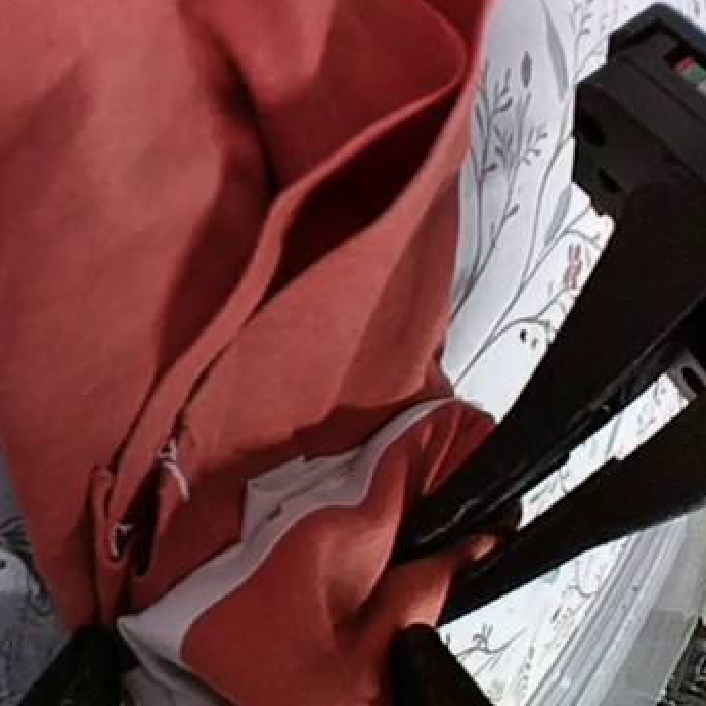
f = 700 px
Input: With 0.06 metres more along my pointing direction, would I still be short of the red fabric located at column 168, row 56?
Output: nope
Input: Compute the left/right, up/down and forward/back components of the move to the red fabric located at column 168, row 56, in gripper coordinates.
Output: The hand-frame displacement from the fingertips to the red fabric located at column 168, row 56 is 1.1 centimetres to the left, 7.9 centimetres up and 2.5 centimetres forward.
